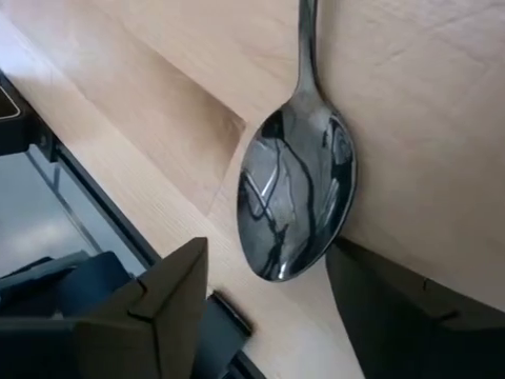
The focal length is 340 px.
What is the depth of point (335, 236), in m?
0.094
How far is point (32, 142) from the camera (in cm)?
23.1
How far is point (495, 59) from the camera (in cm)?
7.1
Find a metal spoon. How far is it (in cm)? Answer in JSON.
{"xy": [296, 195], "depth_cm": 9.8}
